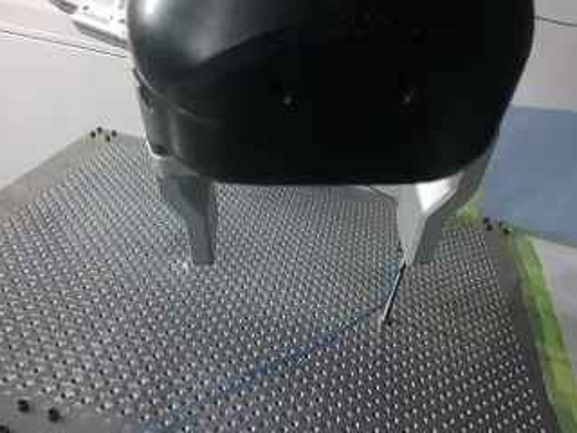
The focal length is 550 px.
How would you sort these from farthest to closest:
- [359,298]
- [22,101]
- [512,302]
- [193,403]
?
[22,101] > [512,302] > [359,298] > [193,403]

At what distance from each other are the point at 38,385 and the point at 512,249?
0.776 m

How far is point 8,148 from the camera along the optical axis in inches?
67.67

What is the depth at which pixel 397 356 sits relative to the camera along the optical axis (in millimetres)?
656

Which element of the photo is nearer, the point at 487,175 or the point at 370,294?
the point at 370,294

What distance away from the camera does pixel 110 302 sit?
64.3cm

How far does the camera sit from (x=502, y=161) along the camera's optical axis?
127.7cm

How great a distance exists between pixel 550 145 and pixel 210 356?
1049 millimetres

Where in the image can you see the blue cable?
(285, 356)

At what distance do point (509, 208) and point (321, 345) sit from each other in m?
0.697

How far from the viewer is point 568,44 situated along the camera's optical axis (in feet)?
4.833

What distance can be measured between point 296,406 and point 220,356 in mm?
102

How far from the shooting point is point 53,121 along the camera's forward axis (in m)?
1.638

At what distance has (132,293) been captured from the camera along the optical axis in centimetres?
66.4

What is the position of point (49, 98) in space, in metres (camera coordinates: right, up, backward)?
(-0.702, 0.347, -1.603)

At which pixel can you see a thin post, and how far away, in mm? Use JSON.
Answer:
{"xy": [390, 305], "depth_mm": 707}

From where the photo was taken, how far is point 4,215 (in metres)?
0.760

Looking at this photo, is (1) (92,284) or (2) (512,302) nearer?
(1) (92,284)

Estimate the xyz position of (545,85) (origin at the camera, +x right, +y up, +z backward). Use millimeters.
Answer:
(693, 352, -1525)
